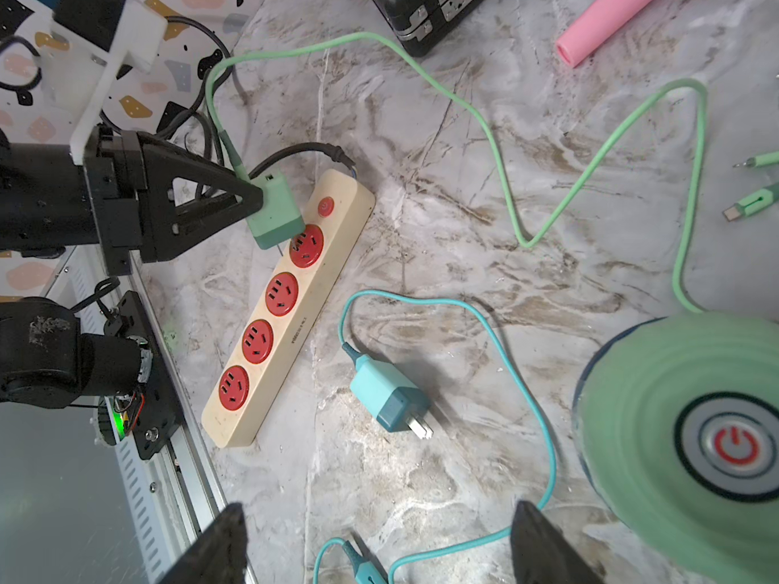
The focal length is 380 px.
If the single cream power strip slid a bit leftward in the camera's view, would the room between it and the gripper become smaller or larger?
Larger
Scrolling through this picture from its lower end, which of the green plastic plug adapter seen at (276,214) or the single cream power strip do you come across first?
The single cream power strip
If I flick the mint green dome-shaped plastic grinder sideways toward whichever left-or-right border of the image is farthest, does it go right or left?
Left
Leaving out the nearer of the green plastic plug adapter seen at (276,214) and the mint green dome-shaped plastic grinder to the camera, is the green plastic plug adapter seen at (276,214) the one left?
Yes
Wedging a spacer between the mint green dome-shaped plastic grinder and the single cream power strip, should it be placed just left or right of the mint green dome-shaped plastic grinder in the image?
Left
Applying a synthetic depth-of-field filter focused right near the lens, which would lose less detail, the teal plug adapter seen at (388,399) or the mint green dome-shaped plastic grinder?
The mint green dome-shaped plastic grinder
